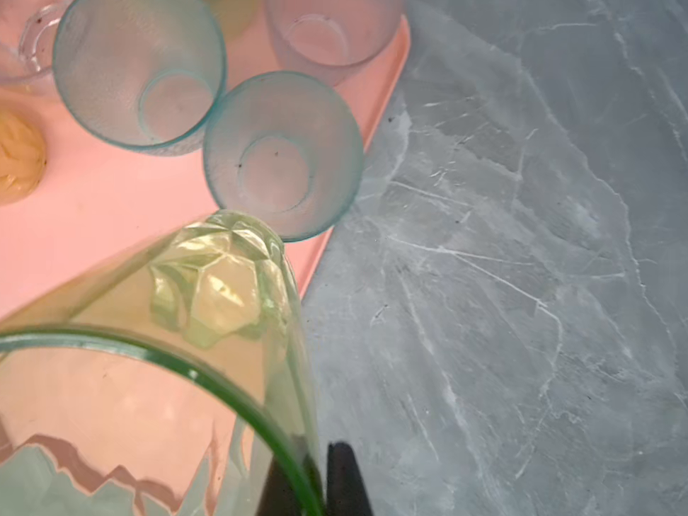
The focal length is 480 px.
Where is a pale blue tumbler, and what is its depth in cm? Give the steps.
Position in the image: (281, 134)
Endpoints: (213, 113), (357, 190)
Size in pixels = sqrt((357 - 213)^2 + (190 - 113)^2) = 163 px
Real size: about 7.9 cm
Depth = focal length * real size / size in pixels = 480 * 7.9 / 163 = 23.3 cm
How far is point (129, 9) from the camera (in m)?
0.227
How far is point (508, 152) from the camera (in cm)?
38.0
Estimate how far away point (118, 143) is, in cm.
22.4
